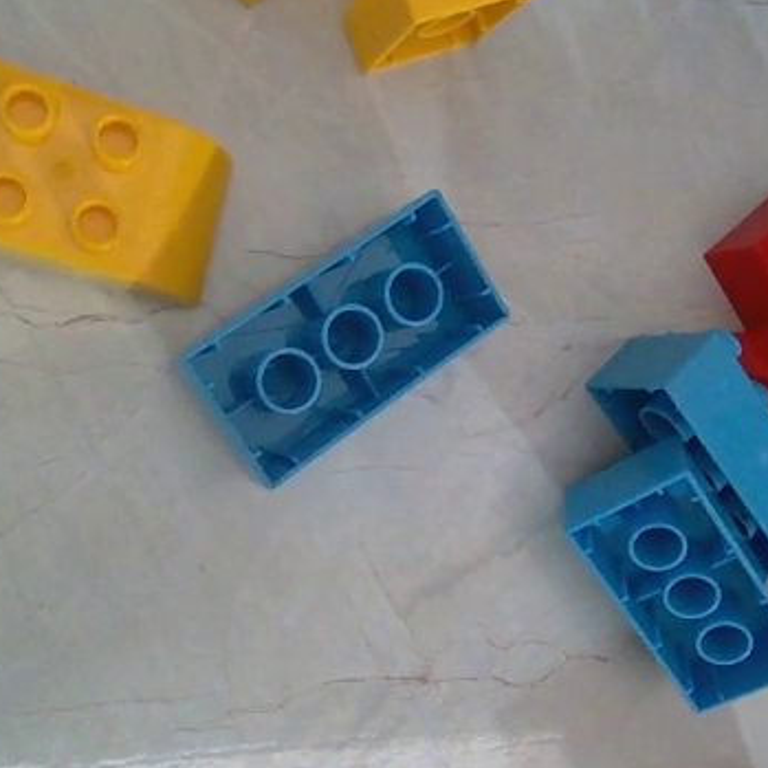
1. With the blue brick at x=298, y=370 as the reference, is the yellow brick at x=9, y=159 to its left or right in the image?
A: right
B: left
B: left
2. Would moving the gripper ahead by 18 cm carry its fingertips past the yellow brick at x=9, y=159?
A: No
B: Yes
B: Yes
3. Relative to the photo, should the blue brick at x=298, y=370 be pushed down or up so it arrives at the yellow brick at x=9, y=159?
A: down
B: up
B: up
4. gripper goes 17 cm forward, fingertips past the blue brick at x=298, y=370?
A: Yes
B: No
A: Yes
